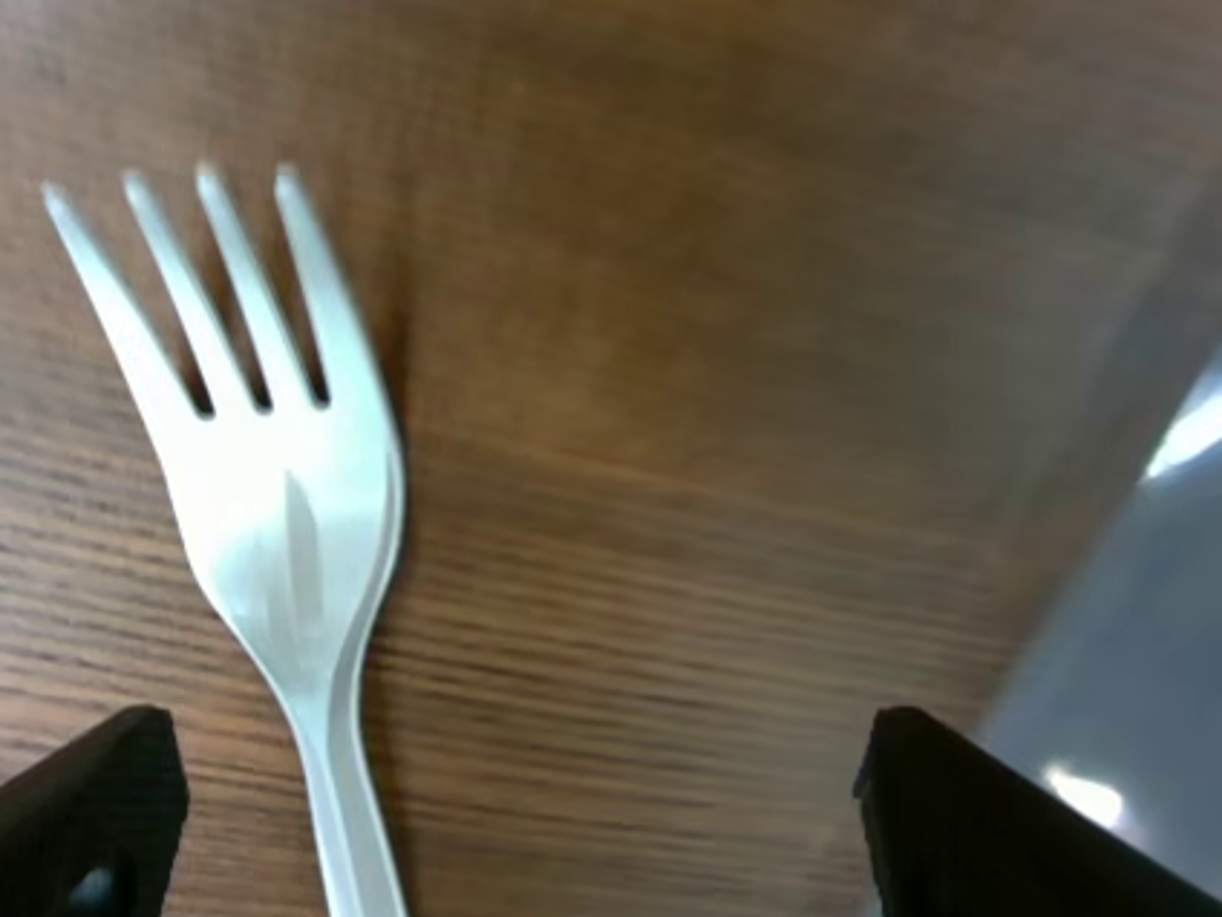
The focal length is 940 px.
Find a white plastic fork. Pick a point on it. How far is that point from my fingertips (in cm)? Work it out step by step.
Where the fingertips would meet: at (523, 751), depth ≈ 9.5 cm
White plastic fork: at (283, 474), depth ≈ 10.8 cm
Forward = object depth - fingertip depth = 10.8 - 9.5 = 1.3 cm
Right of the fingertips ≈ -2.8 cm
Down from the fingertips ≈ -2.8 cm
Distance = √(forward² + right² + down²) = √(1.3² + (-2.8)² + (-2.8)²) = 4.2 cm
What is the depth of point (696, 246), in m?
0.105
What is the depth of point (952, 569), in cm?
12.6
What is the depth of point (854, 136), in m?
0.102
